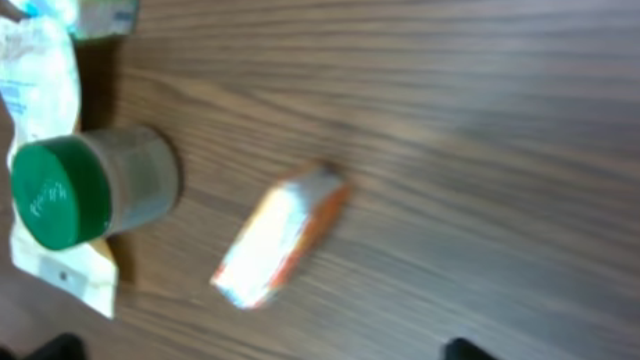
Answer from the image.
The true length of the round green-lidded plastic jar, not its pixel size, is 100 millimeters.
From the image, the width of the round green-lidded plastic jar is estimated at 61 millimeters.
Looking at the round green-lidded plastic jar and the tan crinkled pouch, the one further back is the tan crinkled pouch.
